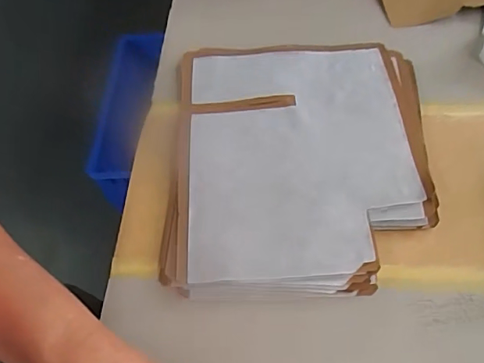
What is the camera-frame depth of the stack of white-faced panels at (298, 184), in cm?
39.5
